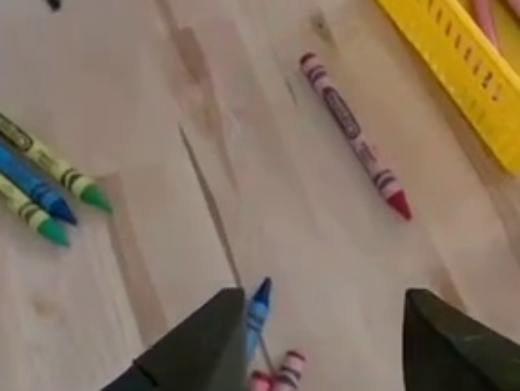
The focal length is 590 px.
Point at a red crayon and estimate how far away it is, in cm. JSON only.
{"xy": [313, 70], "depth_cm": 28.0}
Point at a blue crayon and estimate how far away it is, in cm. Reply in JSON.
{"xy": [42, 195], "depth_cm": 24.8}
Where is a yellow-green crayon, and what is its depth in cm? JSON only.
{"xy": [31, 146], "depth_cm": 25.7}
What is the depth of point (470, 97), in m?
0.266
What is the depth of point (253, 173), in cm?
26.5
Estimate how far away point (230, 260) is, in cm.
25.0
